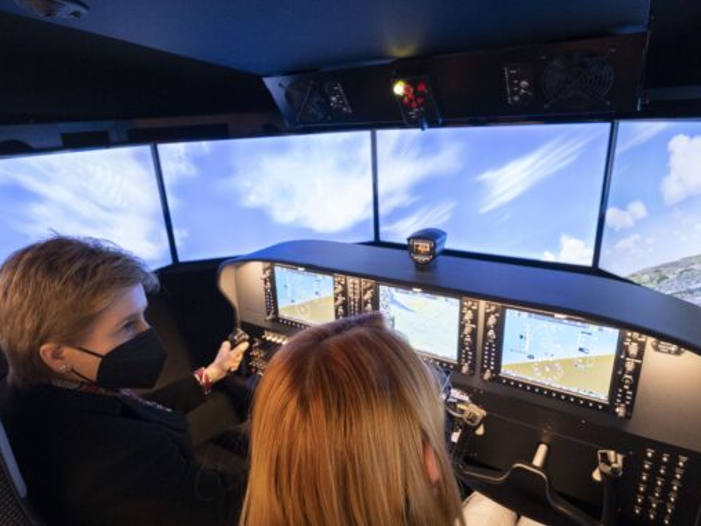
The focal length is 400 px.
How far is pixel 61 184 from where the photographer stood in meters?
2.07

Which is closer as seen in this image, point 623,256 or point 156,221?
point 623,256

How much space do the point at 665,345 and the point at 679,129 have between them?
979 mm

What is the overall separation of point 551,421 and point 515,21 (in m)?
1.44

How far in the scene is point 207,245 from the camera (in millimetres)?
2780

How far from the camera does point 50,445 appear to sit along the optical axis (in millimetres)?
798

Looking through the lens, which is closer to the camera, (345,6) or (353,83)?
(345,6)

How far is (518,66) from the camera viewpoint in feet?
6.39

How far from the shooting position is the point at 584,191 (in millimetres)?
2035

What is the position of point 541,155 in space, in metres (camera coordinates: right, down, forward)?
(1.00, -0.56, 2.12)

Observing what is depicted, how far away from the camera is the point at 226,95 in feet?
10.2

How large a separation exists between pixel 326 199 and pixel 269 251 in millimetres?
1027

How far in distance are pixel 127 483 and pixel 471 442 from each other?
114 centimetres

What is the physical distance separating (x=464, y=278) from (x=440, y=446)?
90 centimetres

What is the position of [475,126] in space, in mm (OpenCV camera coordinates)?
(712, -779, 2303)

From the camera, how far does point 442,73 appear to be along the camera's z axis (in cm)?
216

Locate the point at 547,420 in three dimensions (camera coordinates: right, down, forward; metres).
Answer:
(0.65, 0.52, 1.33)

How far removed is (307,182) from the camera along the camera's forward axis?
2776 mm

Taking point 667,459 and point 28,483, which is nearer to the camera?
point 28,483

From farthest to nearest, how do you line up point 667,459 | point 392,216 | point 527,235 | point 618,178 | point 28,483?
point 392,216
point 527,235
point 618,178
point 667,459
point 28,483

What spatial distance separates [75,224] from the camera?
2155mm

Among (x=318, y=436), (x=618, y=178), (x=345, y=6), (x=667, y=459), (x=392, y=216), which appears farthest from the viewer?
(x=392, y=216)

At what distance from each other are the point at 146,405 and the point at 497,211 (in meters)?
1.98
